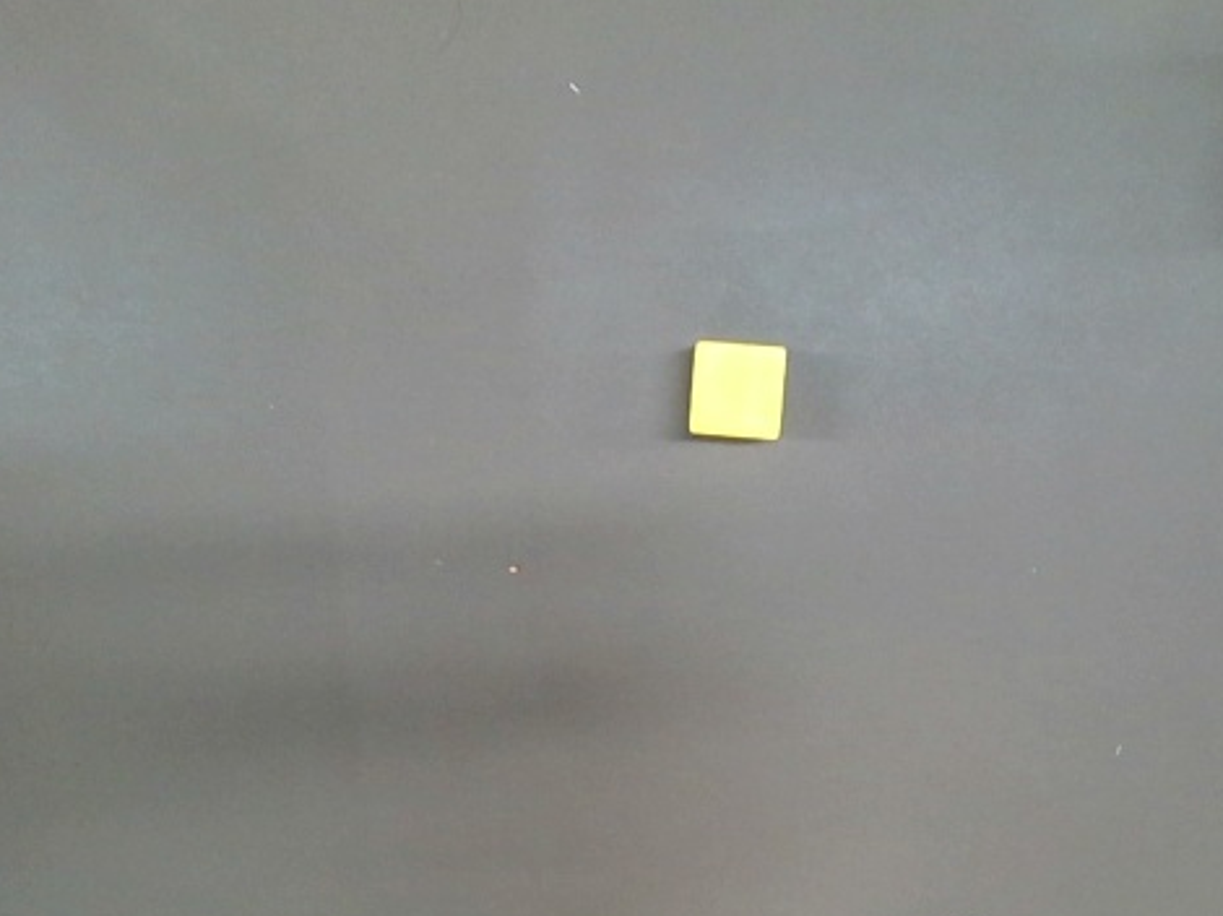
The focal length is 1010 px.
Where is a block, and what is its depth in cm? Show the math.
Location: (737, 394)
Edge pixels: (733, 439), (741, 341)
Apparent size = sqrt((741 - 733)^2 + (439 - 341)^2) = 98 px
Actual size ≈ 5.3 cm
Depth = focal length * actual size / apparent size = 1010 * 5.3 / 98 = 54.6 cm
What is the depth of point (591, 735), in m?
0.628
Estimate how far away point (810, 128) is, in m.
0.558
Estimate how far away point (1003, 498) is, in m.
0.598
